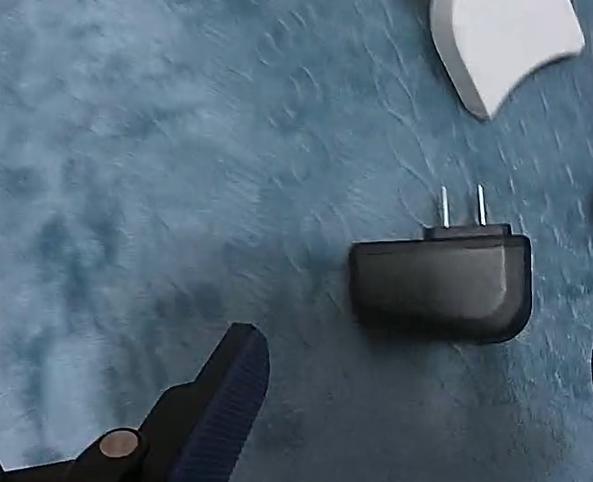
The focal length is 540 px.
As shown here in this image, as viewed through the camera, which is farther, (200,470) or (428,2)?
(428,2)

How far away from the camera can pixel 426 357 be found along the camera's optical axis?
0.589 ft

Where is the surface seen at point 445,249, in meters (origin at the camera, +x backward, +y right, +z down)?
(-0.163, 0.046, 0.003)

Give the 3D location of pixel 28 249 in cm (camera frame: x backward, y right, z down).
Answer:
(-22.1, -12.1, 0.6)

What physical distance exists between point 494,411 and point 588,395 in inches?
1.35

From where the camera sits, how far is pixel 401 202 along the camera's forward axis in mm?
191

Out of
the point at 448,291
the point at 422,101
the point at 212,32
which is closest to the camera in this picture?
the point at 448,291

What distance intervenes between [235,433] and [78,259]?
0.14m

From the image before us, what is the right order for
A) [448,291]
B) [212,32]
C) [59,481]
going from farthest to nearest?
[212,32] → [448,291] → [59,481]

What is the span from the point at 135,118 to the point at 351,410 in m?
0.14

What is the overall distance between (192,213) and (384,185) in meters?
0.07

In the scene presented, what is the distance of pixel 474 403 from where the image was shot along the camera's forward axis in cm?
17.3

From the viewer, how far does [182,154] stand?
0.697ft

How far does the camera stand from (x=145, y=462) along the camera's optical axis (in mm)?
79

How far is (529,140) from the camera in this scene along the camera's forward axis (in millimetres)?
185

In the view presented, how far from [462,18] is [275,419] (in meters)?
0.15

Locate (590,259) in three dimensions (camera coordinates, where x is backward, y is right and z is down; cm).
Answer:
(-17.2, 10.4, 0.8)

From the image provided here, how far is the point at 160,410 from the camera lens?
0.09 m

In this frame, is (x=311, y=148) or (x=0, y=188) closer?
(x=311, y=148)

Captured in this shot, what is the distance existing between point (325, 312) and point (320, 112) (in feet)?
0.25

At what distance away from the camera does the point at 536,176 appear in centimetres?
18.2

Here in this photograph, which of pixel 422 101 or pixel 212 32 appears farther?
pixel 212 32

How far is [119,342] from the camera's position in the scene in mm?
204
